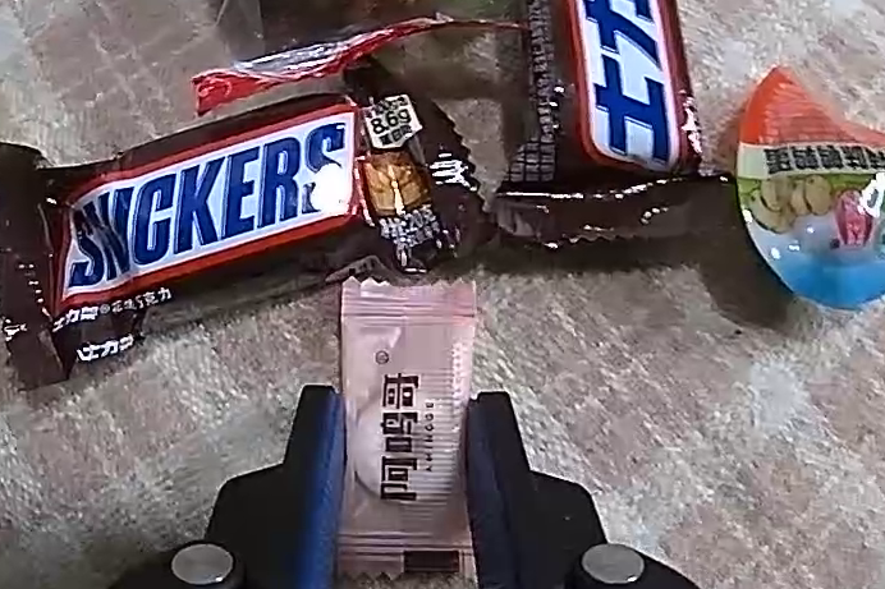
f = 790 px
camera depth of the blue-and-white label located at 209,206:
11.6 centimeters.
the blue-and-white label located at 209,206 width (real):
1.7 centimeters.
